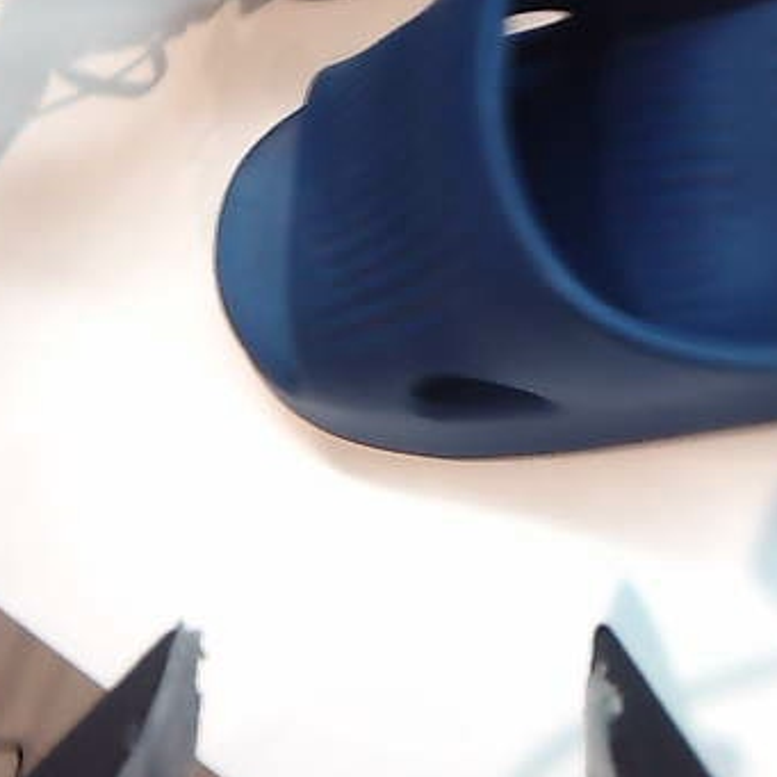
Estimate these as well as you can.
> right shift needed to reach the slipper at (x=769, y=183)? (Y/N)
Y
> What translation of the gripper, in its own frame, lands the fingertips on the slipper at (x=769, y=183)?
right 67 mm / down 25 mm / forward 139 mm
